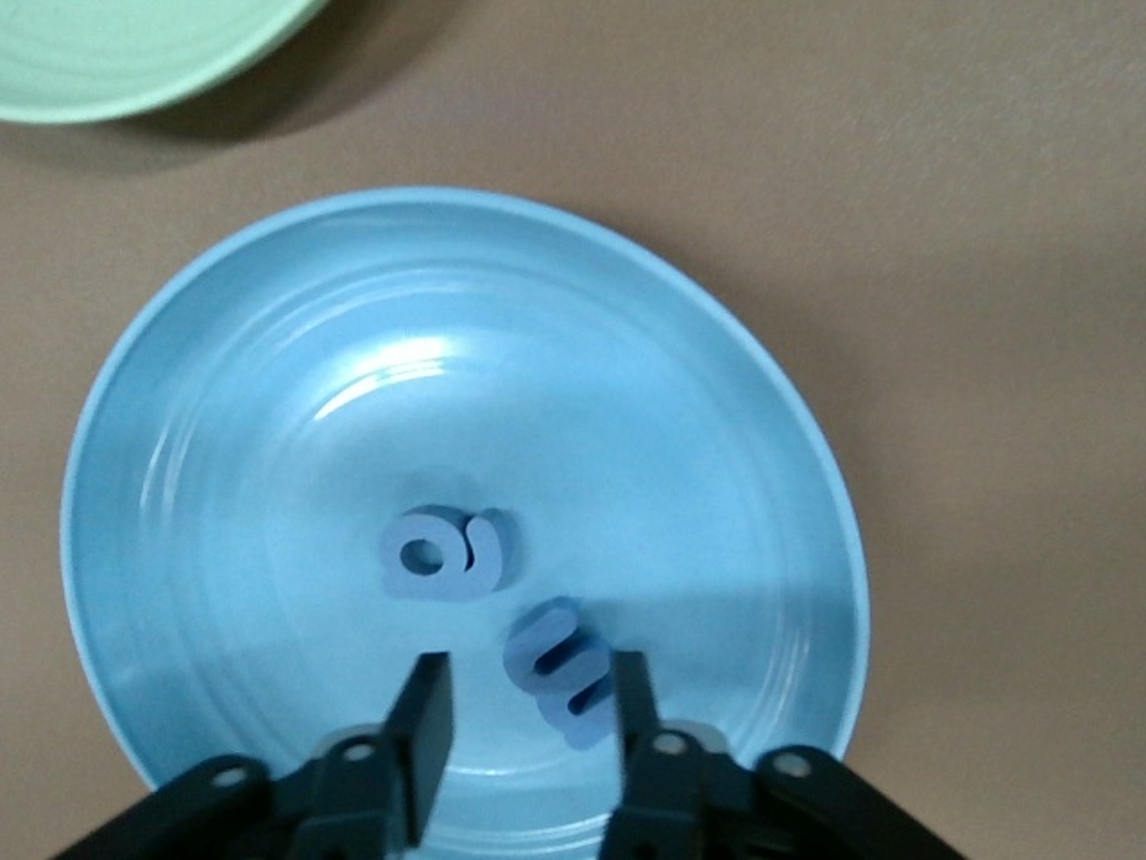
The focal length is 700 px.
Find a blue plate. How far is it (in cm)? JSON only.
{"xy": [591, 359], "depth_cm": 17.3}
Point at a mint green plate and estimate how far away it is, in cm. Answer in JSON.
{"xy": [126, 43], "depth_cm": 16.9}
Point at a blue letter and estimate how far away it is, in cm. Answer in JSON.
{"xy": [559, 672], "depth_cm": 18.4}
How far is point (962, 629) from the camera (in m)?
0.180
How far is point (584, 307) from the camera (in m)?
0.168
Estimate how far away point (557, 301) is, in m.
0.169
